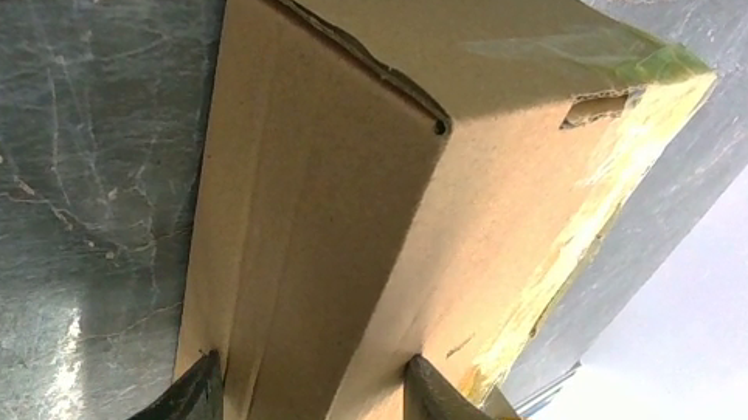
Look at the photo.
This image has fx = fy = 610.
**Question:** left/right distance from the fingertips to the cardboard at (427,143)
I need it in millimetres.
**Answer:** right 16 millimetres

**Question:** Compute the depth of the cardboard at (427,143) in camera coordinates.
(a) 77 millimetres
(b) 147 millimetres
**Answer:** (a) 77 millimetres

